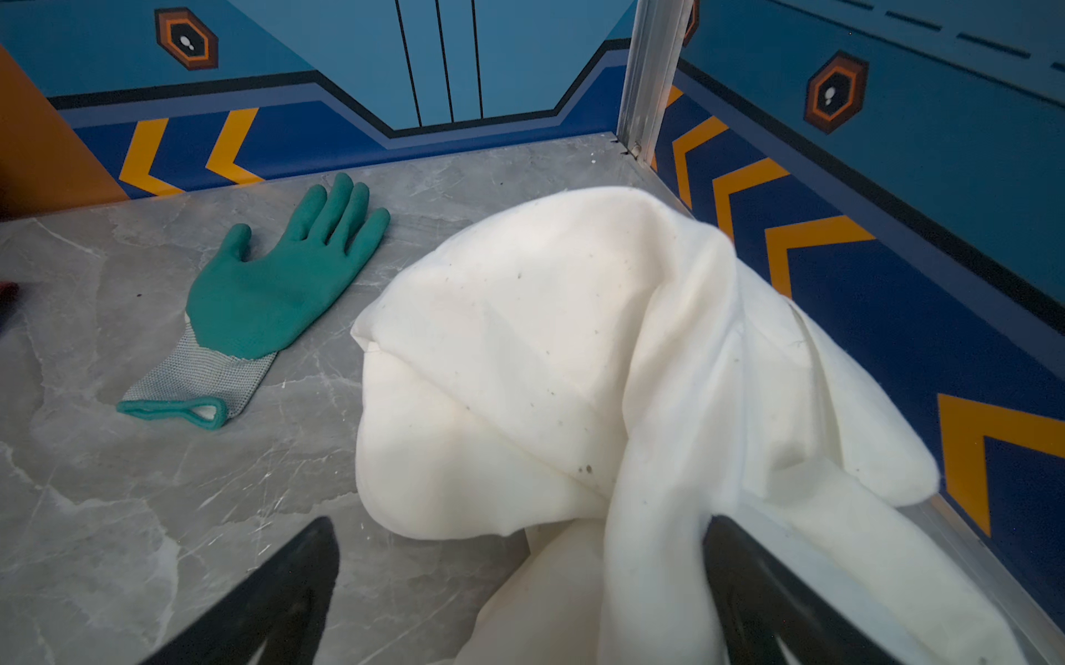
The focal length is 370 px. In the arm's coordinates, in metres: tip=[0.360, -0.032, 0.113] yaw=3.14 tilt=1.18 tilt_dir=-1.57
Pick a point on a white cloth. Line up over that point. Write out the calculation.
White cloth: pixel (593, 375)
Where the gripper would land: (521, 593)
Offset right in the image ≈ 0.031 m
Offset up in the image ≈ 0.060 m
Image right, in the arm's axes = (cos(yaw), sin(yaw)) = (cos(3.14), sin(3.14)) = (-1.000, 0.002)
Image up, in the arm's axes = (-sin(yaw), cos(yaw)) = (-0.002, -1.000)
Move = offset right × image right + offset up × image up = 0.031 × (-1.000, 0.002) + 0.060 × (-0.002, -1.000) = (-0.031, -0.060) m
Target = tip + move = (0.360, -0.032) + (-0.031, -0.060) = (0.329, -0.092) m
Length of the move = √((-0.031)² + (-0.060)²) = 0.068 m
Lined up already (within 0.02 m)? 0.068 ≥ 0.02, so no
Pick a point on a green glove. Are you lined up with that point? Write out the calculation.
Green glove: pixel (257, 301)
Where the gripper would land: (521, 593)
Offset right in the image ≈ -0.180 m
Offset up in the image ≈ 0.157 m
Image right, in the arm's axes = (cos(yaw), sin(yaw)) = (cos(3.14), sin(3.14)) = (-1.000, 0.002)
Image up, in the arm's axes = (-sin(yaw), cos(yaw)) = (-0.002, -1.000)
Move = offset right × image right + offset up × image up = -0.180 × (-1.000, 0.002) + 0.157 × (-0.002, -1.000) = (0.180, -0.157) m
Target = tip + move = (0.360, -0.032) + (0.180, -0.157) = (0.540, -0.189) m
Length of the move = √(0.180² + (-0.157)²) = 0.239 m
Lined up (within 0.02 m)? 0.239 ≥ 0.02, so no
